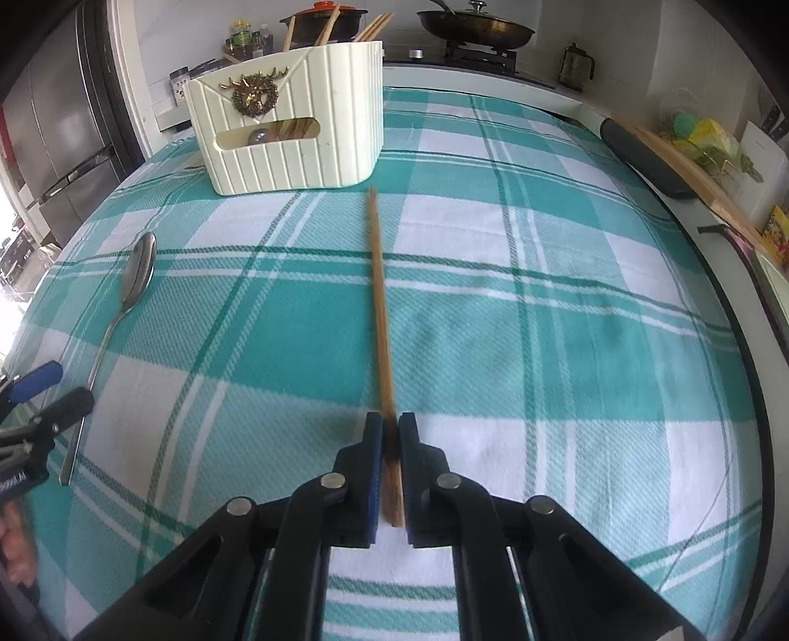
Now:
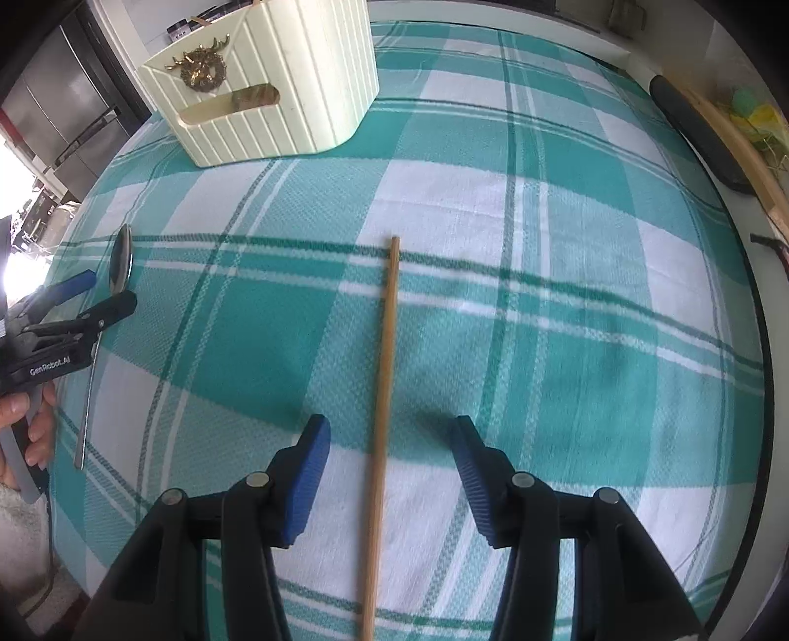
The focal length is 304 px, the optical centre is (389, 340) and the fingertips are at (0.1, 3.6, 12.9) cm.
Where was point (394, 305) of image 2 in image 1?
[436, 294]
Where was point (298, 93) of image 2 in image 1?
[336, 130]
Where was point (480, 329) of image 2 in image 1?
[508, 309]
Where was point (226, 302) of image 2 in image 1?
[269, 299]
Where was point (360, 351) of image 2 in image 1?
[414, 330]
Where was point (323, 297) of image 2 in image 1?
[370, 291]
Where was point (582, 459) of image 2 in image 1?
[613, 400]
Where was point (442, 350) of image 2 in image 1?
[483, 325]
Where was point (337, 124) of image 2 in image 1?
[361, 164]
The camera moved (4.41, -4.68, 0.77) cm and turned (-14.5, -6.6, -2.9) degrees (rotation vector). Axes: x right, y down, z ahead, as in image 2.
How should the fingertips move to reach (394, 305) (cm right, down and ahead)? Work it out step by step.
Match in image 1: (436, 294)
Lens distortion: small
Without the rotation = (436, 294) rotated by (14.5, 6.6, 2.9) degrees = (482, 212)
Disparity in y = 212 − 305 = -93 px
Pixels from centre = 212 − 340 = -128 px
Depth = (focal length × move down − pixels from centre × move ahead) ÷ disparity = (304 × (-4.68) − (-128) × 0.77) ÷ (-93) = (-1422.72 − (-98.56)) ÷ (-93) = -1324.16 ÷ (-93) = 14.2 cm
Right of the camera = (x − centre x) × depth ÷ focal length = (394 − 389) × 14.2 ÷ 304 = 0.2 cm
Down from the camera = (y − centre y) × depth ÷ focal length = (305 − 340) × 14.2 ÷ 304 = -1.6 cm
From the fingertips = (right, down, depth) − fingertips = (0.2, -1.6, 14.2) − (0.1, 3.6, 12.9) = (0.1, -5.2, 1.3) cm
Would closing now pinch that exact spot? no
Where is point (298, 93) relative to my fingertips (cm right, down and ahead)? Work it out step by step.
Match in image 1: (336, 130)
Lens distortion: too large to triangulate
Depth by eye ≈ 13.3 cm
Right of the camera ≈ -5.6 cm
Down from the camera ≈ -15.1 cm
From the fingertips = (right, down, depth) − fingertips = (-5.6, -15.1, 13.3) − (0.1, 3.6, 12.9) = (-5.7, -18.7, 0.4) cm
Would closing now pinch that exact spot? no
